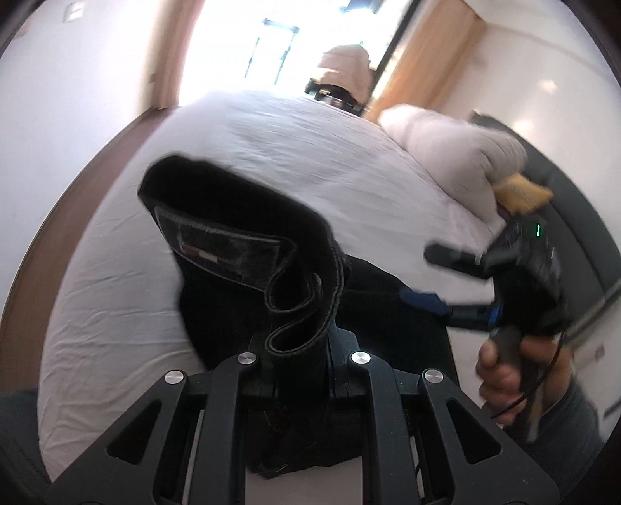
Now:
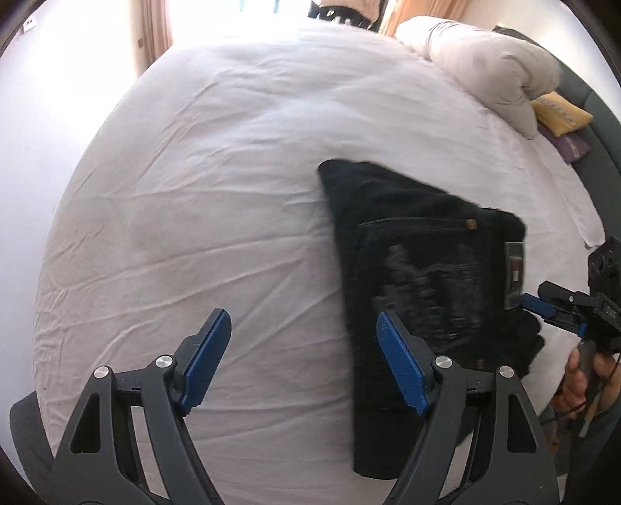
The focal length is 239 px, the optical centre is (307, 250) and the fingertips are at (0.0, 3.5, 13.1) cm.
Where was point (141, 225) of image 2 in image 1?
[176, 277]
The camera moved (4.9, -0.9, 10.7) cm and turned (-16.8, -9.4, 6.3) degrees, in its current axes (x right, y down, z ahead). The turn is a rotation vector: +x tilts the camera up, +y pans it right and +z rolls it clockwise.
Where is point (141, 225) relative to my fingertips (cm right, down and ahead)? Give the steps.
In image 1: (176, 277)
Lens distortion: too large to triangulate
Depth ≈ 20.3 cm
Right of the camera ≈ -17.2 cm
Down from the camera ≈ -2.7 cm
From the fingertips = (right, down, depth) - fingertips = (-17.2, -2.7, 20.3) - (0.0, 3.5, 13.1) = (-17.2, -6.2, 7.2) cm
Between the fingers? no
